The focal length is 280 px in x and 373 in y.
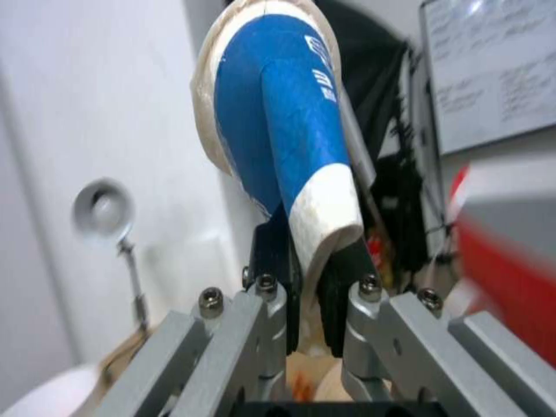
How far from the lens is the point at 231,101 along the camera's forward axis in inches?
4.90

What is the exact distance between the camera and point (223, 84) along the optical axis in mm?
127

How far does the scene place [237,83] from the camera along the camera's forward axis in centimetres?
12.0

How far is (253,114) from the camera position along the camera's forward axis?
0.12m

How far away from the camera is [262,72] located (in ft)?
0.37

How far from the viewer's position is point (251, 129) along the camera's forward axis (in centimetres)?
12.1

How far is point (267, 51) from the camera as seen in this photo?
11.5cm

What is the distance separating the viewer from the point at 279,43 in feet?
0.38

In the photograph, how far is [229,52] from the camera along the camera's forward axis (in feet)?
0.42
